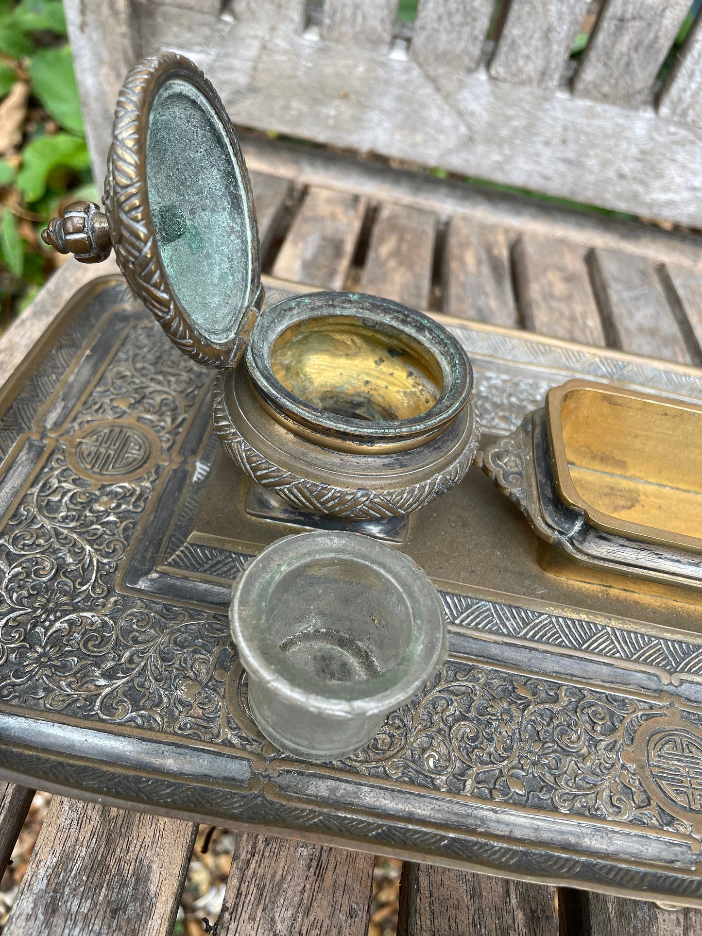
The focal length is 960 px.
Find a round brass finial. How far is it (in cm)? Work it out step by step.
Location: (80, 232)
Edge pixels: (49, 223), (111, 243)
Size in pixels = √((111 − 49)² + (243 − 223)²) = 65 px
Real size ≈ 1.8 cm
Distance from the camera = focal length × real size ÷ size in pixels = 960 × 1.8 ÷ 65 = 26.6 cm
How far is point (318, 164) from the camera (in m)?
0.527
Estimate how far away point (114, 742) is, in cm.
27.6
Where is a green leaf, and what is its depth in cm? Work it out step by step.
Location: (57, 86)
Edge pixels: (44, 49), (76, 133)
Size in pixels = √((76 − 44)² + (133 − 49)²) = 90 px
Real size ≈ 5.3 cm
Distance from the camera = focal length × real size ÷ size in pixels = 960 × 5.3 ÷ 90 = 56.5 cm
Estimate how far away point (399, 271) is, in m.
0.470
